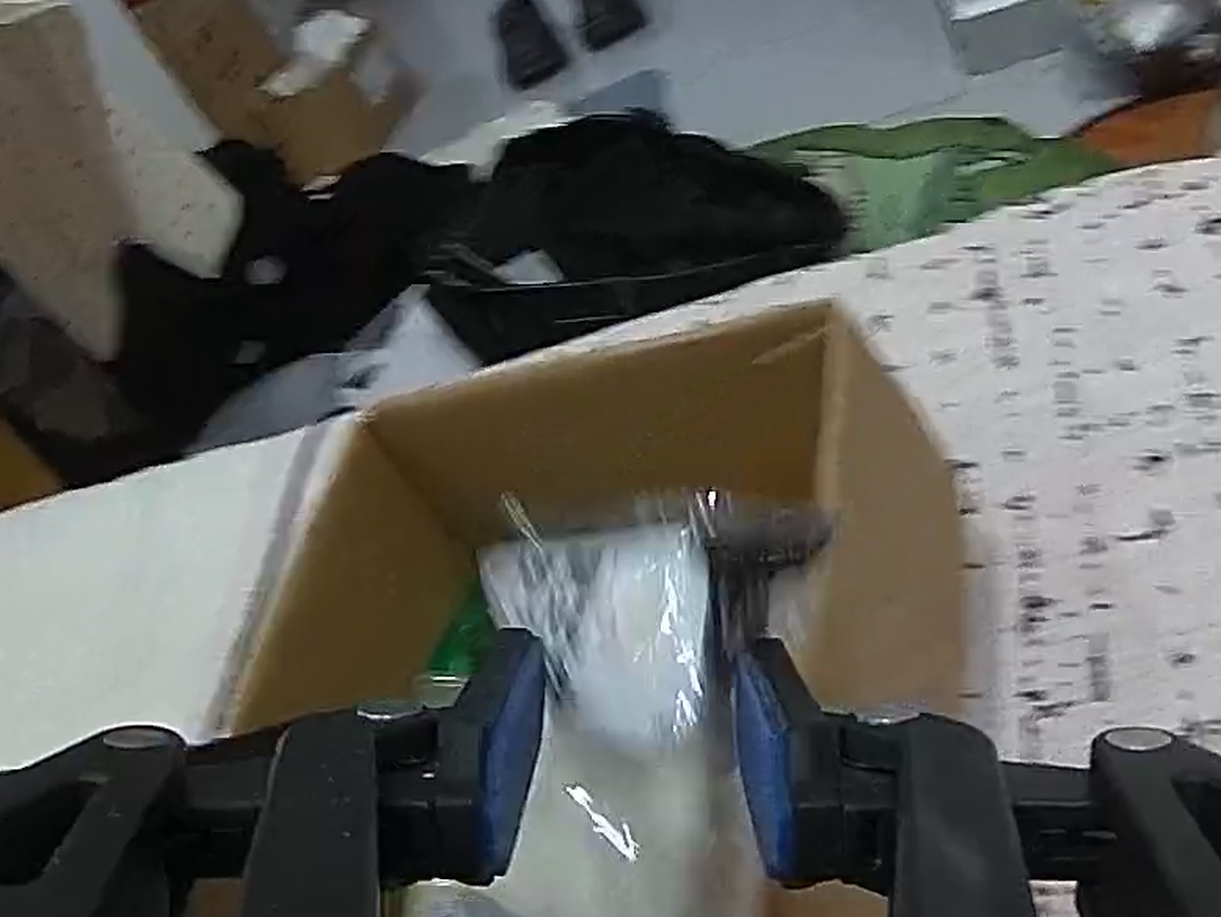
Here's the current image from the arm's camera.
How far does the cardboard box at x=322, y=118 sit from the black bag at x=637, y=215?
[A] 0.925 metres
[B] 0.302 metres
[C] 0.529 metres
A
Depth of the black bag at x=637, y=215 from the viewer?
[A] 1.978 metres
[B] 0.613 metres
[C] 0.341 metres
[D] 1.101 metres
D
